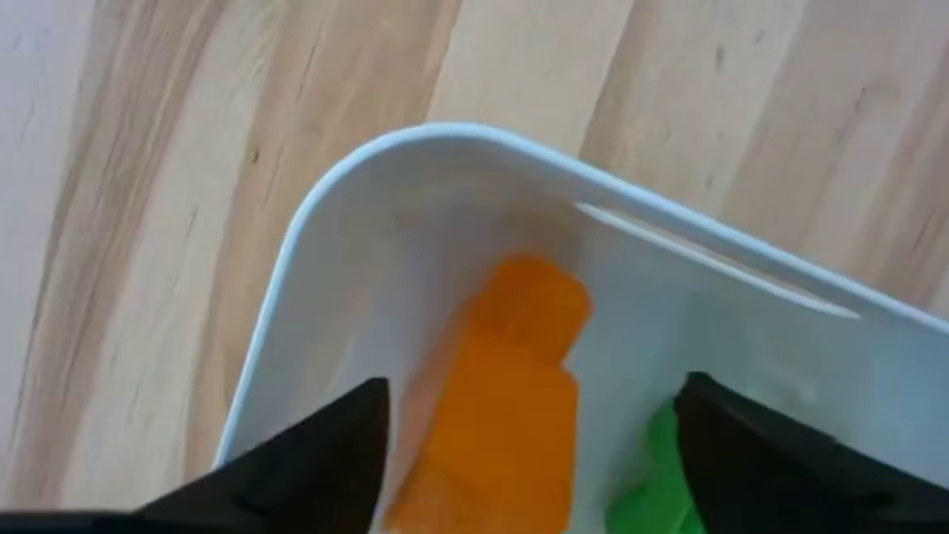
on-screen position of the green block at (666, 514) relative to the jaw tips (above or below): Below.
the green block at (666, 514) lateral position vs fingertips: Right 4 cm.
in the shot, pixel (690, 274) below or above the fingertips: Above.
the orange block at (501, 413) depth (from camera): 11 cm.
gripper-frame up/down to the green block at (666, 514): Down 4 cm.
